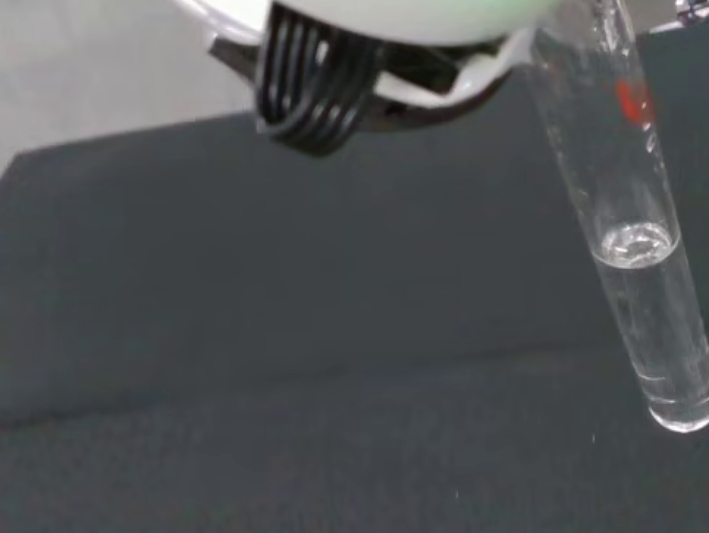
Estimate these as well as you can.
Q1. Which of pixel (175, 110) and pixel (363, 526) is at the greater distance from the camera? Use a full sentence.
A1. Comparing how far pixel (175, 110) and pixel (363, 526) are from the camera, the farther is pixel (175, 110).

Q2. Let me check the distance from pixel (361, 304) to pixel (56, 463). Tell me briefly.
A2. Straight-line distance, pixel (361, 304) to pixel (56, 463): 19.3 centimetres.

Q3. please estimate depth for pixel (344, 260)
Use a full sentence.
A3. The distance from the camera to pixel (344, 260) is 57.8 centimetres.

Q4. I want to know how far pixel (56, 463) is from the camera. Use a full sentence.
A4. Measured from the camera, pixel (56, 463) is 49.4 centimetres away.

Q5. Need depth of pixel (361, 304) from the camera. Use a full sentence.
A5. Pixel (361, 304) lies at roughly 53.9 centimetres from the camera.

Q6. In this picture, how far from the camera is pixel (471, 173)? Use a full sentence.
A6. The image puts pixel (471, 173) at a depth of 62.1 centimetres.

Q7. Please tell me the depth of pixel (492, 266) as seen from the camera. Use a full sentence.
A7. In this image, the depth of pixel (492, 266) is roughly 53.8 centimetres.

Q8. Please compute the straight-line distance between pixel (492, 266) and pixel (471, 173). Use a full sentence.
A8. Going straight from pixel (492, 266) to pixel (471, 173) covers 10.5 centimetres.

